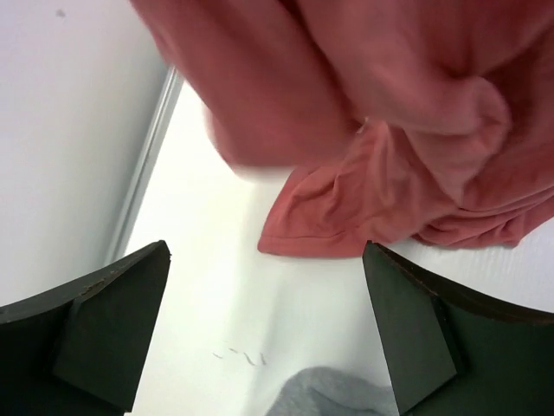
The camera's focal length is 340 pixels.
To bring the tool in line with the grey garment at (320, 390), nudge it right.
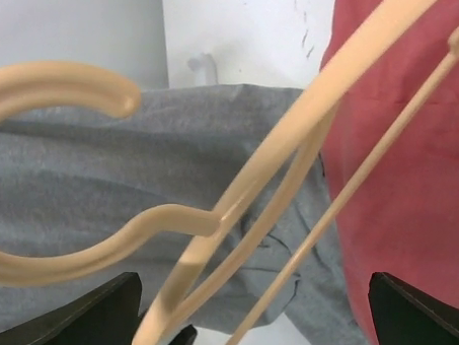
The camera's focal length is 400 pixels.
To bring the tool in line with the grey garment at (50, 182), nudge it left.
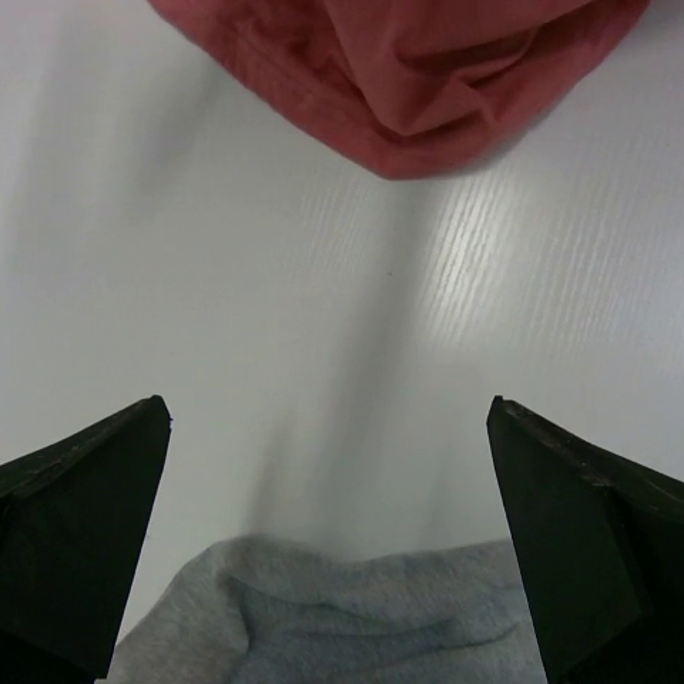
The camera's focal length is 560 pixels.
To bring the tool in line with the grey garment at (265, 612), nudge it left.
